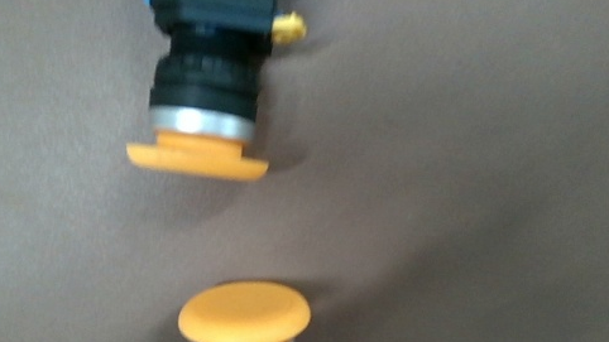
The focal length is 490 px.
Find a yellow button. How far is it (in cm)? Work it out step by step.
Location: (244, 321)
Edges: (178, 320), (310, 320)
Span in the image = 310 - 178 = 132 px
True span ≈ 3.9 cm
Depth = focal length · true span / span in the image = 490 · 3.9 / 132 = 14.5 cm
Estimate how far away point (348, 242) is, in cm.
15.9
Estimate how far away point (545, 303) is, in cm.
16.2
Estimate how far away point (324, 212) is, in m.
0.157
